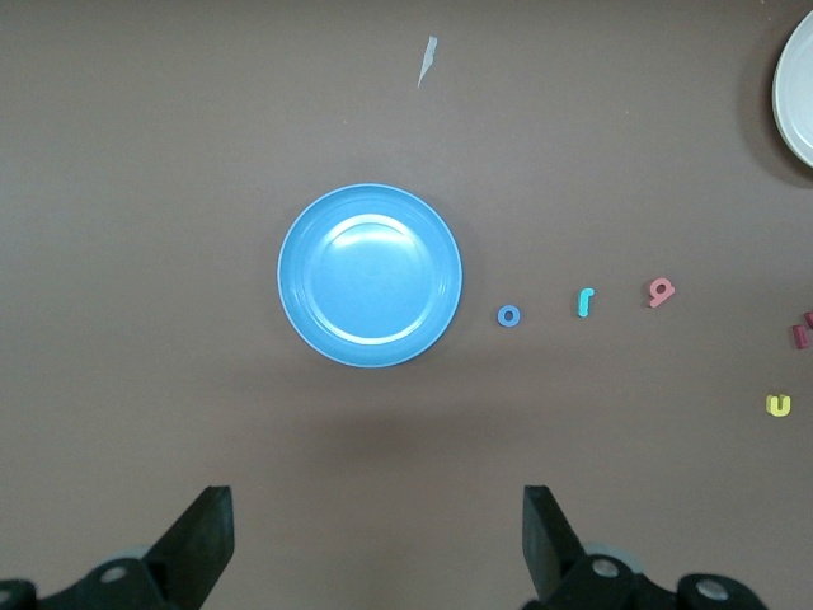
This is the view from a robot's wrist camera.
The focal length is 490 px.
**How wide is the blue plate seen at (371, 270), so I know how far to open the claw?**
Something like 19.7 cm.

**Give me the depth of the blue plate seen at (371, 270).**
It's 54.6 cm away.

